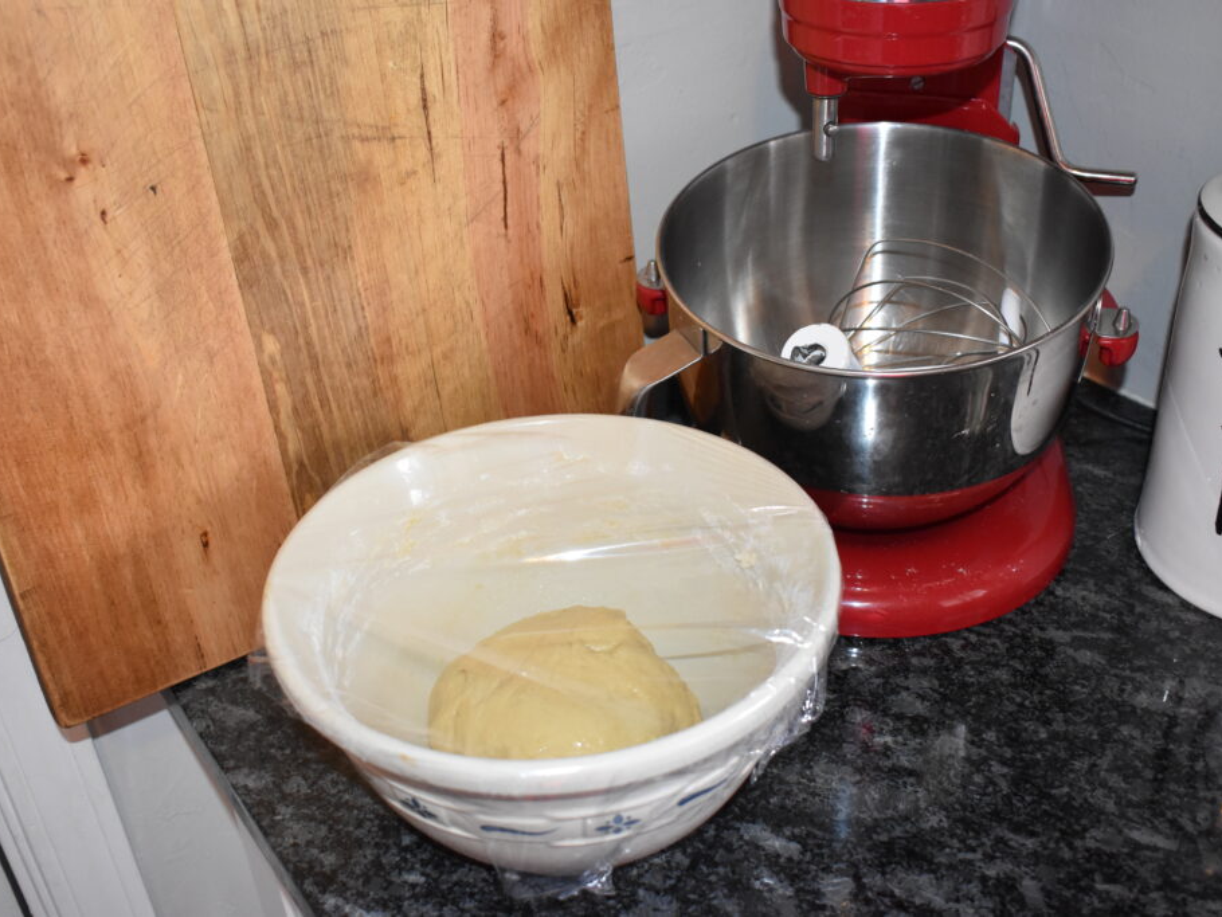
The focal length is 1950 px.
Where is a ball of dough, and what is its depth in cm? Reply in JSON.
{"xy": [560, 690], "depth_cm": 94.0}
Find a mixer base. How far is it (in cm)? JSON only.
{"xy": [960, 560], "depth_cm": 105.8}
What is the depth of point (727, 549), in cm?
99.8
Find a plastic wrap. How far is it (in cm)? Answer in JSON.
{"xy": [532, 560], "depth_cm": 103.5}
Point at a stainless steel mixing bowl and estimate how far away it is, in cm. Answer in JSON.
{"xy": [815, 255], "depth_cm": 116.8}
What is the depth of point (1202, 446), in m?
1.007
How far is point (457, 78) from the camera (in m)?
0.999
